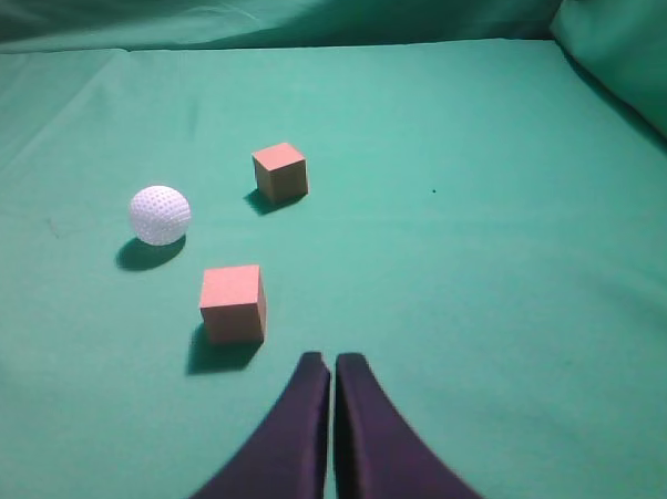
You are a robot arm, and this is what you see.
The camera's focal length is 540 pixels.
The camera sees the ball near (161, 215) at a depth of 34.8 cm.
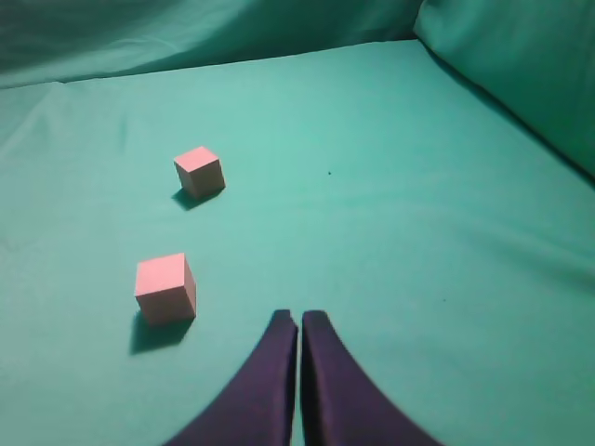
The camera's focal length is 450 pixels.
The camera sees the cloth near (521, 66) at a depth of 40.7 cm.
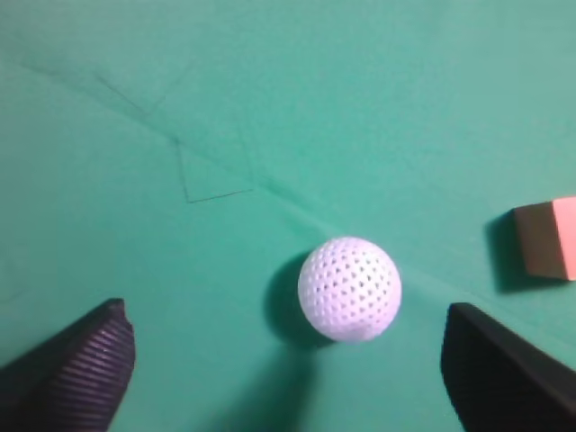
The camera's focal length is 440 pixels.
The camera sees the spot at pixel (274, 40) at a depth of 22.0 cm.
